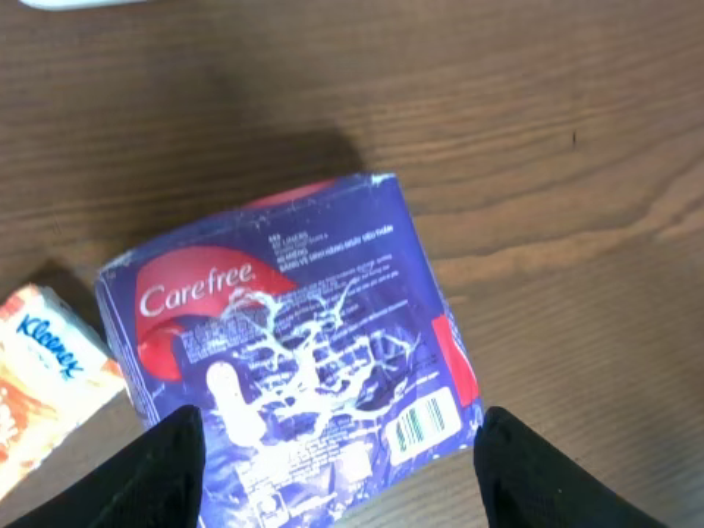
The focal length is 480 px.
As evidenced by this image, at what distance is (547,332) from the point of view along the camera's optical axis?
0.271 m

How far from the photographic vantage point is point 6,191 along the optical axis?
201 mm

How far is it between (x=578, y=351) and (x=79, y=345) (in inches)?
9.99

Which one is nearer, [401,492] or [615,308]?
[401,492]

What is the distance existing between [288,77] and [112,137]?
9.1 centimetres

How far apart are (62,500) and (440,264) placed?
21.7 cm

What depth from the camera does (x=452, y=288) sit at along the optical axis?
0.257 m

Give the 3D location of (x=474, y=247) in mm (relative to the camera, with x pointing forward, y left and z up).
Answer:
(263, -67, 9)

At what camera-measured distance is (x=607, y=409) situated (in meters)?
0.277

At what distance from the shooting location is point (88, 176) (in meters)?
0.211

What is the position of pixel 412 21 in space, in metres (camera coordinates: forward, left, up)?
(0.267, -0.034, 0.136)

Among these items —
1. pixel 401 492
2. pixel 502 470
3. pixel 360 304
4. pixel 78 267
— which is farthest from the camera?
pixel 401 492

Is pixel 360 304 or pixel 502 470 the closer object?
pixel 502 470

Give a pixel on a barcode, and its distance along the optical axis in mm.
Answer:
[424, 426], 181 mm

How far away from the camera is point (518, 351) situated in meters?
0.264

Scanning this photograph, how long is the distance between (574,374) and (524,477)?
0.225 meters

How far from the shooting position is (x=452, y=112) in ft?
0.881

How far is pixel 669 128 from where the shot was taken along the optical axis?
315 mm
